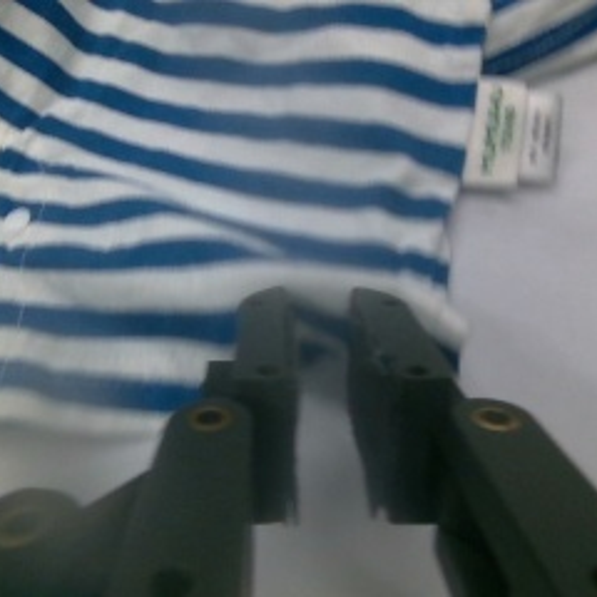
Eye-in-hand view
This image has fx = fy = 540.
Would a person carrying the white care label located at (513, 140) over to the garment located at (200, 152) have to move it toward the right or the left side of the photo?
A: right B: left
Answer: B
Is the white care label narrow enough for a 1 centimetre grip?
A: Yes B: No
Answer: B
